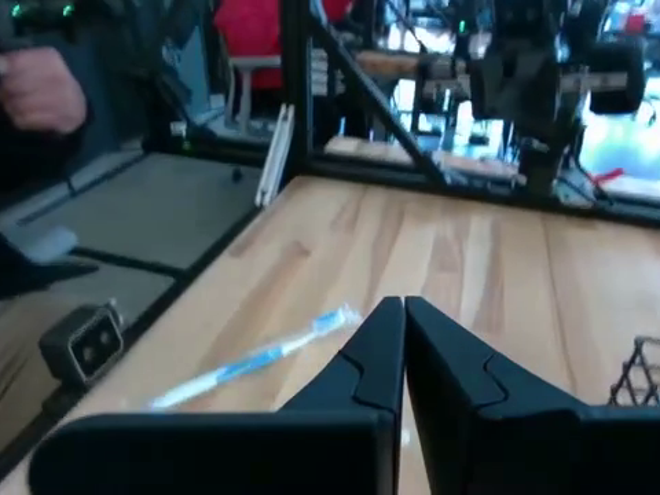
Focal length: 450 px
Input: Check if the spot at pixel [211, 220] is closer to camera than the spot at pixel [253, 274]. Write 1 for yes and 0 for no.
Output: 0
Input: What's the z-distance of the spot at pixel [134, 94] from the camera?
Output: around 729mm
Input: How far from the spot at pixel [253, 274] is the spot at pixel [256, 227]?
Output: around 97mm
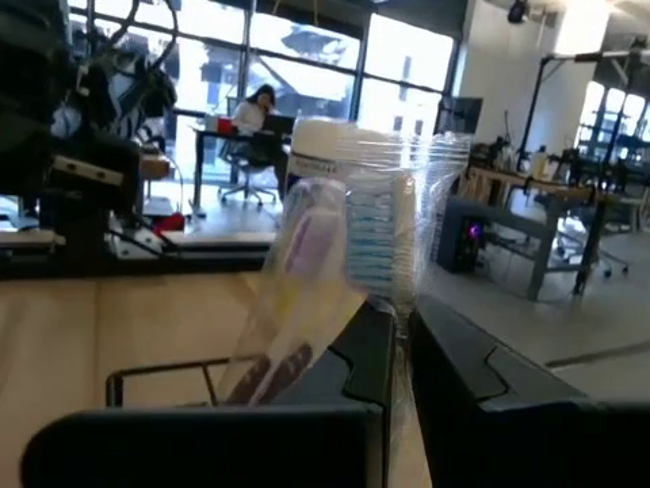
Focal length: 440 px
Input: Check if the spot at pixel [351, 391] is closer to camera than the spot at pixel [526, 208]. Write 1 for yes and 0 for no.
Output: 1
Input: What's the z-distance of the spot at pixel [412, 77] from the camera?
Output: around 4299mm
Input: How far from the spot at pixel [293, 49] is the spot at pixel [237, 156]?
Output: around 1152mm
